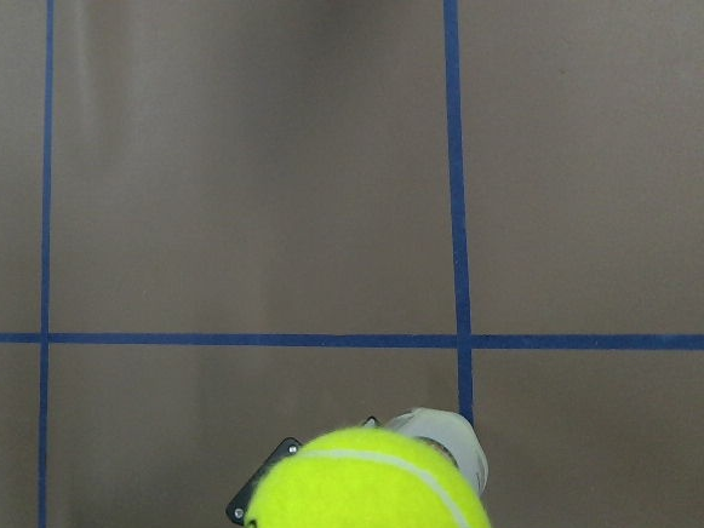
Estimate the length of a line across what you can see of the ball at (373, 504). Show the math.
Real span ≈ 5.9 cm
Endpoints: (250, 504), (481, 504)
Apparent span = 481 − 250 = 231 px
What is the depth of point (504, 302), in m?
0.392
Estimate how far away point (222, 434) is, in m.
0.470
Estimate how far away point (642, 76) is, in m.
0.366
